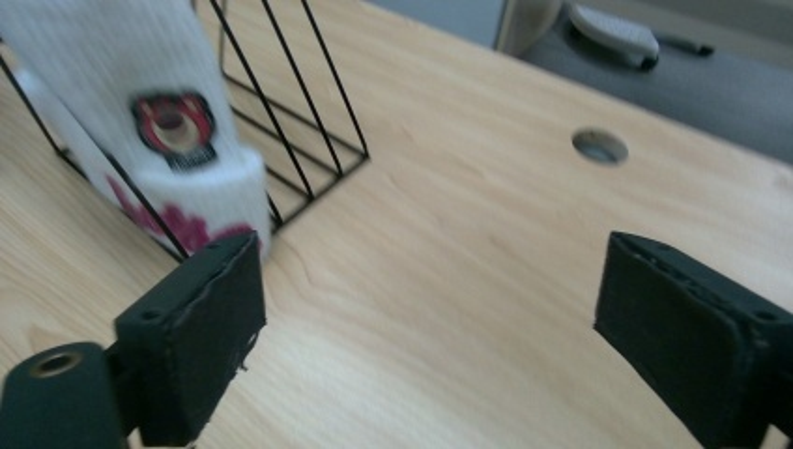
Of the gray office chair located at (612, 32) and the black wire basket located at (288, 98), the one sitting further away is the gray office chair.
